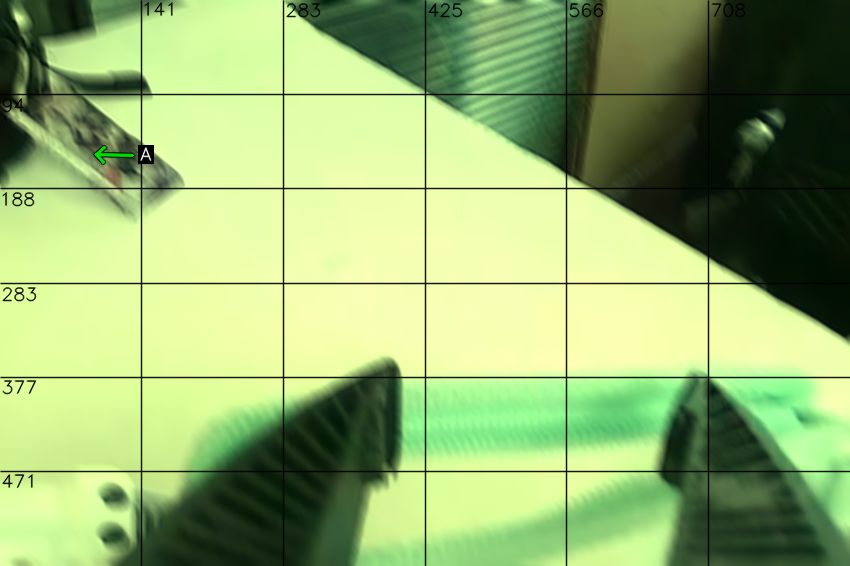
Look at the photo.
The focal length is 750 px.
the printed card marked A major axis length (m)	0.10
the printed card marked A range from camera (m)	0.47
